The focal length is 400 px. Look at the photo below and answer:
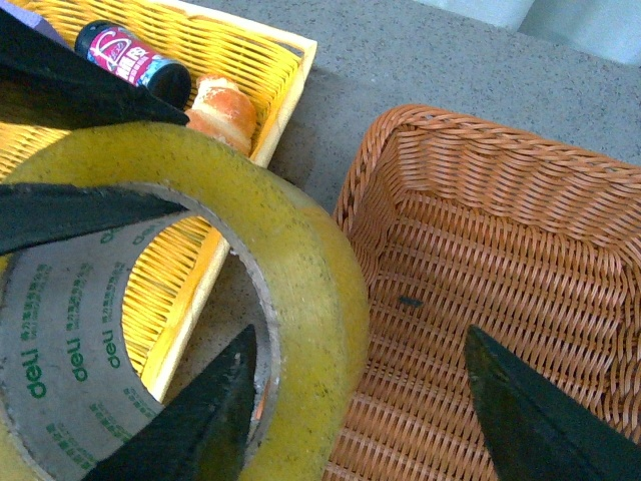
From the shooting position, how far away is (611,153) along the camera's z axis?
0.32 meters

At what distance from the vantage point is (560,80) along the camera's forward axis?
337 millimetres

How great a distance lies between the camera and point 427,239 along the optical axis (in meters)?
0.29

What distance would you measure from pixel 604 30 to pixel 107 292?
1.376ft

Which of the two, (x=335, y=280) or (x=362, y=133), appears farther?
(x=362, y=133)

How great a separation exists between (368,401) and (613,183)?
0.674ft

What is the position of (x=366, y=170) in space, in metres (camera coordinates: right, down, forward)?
(0.028, -0.046, 0.248)

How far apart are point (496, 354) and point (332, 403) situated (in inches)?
1.45

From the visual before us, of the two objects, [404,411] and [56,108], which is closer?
[56,108]

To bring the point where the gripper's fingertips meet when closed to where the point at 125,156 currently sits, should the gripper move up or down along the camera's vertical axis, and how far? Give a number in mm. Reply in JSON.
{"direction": "up", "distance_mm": 44}

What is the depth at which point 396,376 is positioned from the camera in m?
0.26

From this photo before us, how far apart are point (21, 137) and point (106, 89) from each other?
31.5cm

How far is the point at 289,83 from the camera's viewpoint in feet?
0.90

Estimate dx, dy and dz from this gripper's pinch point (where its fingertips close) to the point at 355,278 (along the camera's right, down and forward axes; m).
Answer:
(0.001, -0.014, 0.008)

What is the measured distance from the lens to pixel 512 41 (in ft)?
1.15

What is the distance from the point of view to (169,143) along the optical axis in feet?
0.31

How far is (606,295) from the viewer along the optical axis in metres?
0.27

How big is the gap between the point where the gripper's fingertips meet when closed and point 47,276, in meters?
0.09

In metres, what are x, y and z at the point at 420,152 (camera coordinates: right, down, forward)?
(0.068, -0.063, 0.272)

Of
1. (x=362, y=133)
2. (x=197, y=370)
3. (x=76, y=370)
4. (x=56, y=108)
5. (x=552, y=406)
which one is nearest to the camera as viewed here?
(x=552, y=406)

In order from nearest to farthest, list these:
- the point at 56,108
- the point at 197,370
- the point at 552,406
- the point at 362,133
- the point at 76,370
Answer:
the point at 552,406, the point at 56,108, the point at 76,370, the point at 197,370, the point at 362,133

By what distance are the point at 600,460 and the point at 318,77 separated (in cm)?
34.1

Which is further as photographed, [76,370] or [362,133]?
[362,133]

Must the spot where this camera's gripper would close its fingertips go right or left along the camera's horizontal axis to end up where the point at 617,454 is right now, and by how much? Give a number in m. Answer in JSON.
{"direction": "right", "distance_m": 0.037}

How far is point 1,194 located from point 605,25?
0.43 meters

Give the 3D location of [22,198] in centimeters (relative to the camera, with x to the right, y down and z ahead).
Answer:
(-5.6, -0.9, 7.4)

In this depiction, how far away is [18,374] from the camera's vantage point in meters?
0.10
